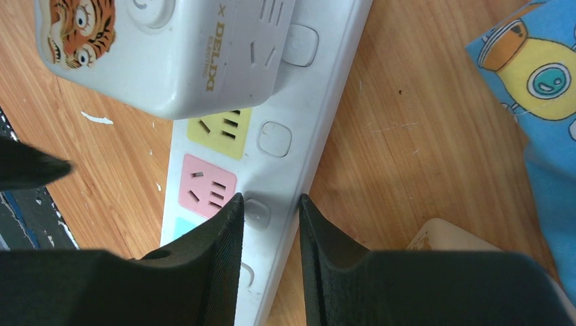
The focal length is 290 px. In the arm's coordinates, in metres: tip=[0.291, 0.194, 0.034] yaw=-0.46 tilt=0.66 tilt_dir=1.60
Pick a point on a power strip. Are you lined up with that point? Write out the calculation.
Power strip: at (246, 151)
Spot straight below the gripper: (273, 199)
Gap right in the image ~ -0.012 m
Gap up in the image ~ 0.026 m
Image right, in the arm's axes = (cos(yaw), sin(yaw)) = (cos(-0.46), sin(-0.46)) = (0.896, -0.444)
Image up, in the arm's axes = (-sin(yaw), cos(yaw)) = (0.444, 0.896)
Move = gap right * image right + gap up * image up = -0.012 * (0.896, -0.444) + 0.026 * (0.444, 0.896) = (0.001, 0.029) m
New position = tip + move = (0.291, 0.194) + (0.001, 0.029) = (0.292, 0.223) m
Distance to move = sqrt(0.001**2 + 0.029**2) = 0.029 m
Lined up (within 0.02 m)? 0.029 >= 0.02, so no
